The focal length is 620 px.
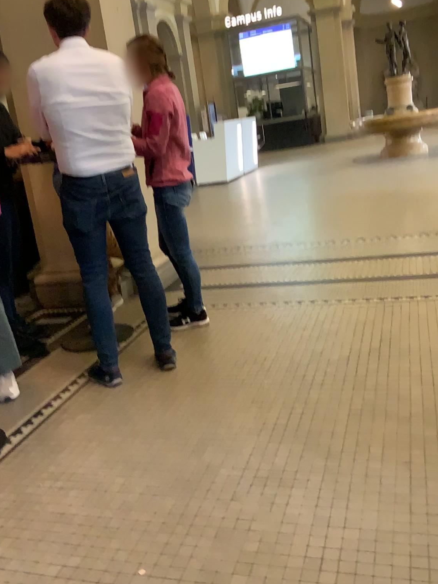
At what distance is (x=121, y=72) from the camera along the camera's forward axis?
2761mm

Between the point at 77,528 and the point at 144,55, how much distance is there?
2.32m

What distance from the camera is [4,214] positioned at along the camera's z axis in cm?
449

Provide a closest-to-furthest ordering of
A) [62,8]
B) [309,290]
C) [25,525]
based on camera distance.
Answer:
[25,525], [62,8], [309,290]

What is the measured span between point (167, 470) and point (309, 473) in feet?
1.61

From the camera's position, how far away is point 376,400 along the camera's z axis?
246 centimetres

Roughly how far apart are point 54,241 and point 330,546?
3.40 metres

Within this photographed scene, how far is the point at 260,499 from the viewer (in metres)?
1.94

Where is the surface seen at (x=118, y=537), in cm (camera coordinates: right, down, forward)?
(-30, 72, 186)

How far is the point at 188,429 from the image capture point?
8.03 feet

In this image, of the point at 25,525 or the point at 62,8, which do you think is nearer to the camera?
the point at 25,525

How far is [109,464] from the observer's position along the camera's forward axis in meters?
2.26

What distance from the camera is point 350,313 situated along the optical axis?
3.48m

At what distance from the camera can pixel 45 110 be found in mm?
2670

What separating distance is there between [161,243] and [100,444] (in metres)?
1.42

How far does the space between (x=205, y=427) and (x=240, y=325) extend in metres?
1.15

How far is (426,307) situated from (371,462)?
1561 millimetres

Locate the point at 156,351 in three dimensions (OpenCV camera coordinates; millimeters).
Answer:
(-310, 292, 3052)

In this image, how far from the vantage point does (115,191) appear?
2.82 metres

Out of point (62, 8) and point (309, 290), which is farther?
point (309, 290)

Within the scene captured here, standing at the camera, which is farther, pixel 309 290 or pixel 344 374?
pixel 309 290

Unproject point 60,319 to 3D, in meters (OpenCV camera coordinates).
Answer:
(-1.04, 0.18, 4.03)

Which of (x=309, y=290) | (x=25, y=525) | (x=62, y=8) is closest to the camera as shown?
(x=25, y=525)
